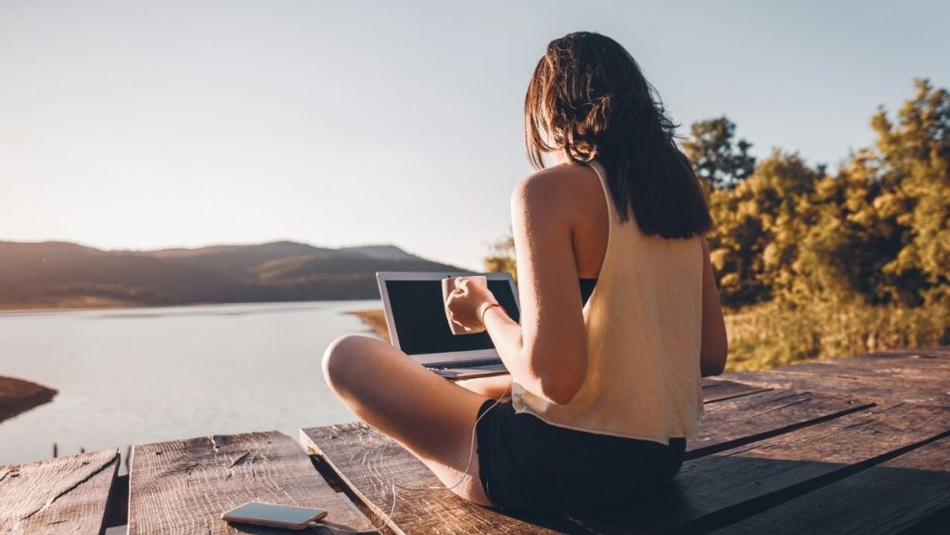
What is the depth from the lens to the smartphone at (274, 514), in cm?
122.9
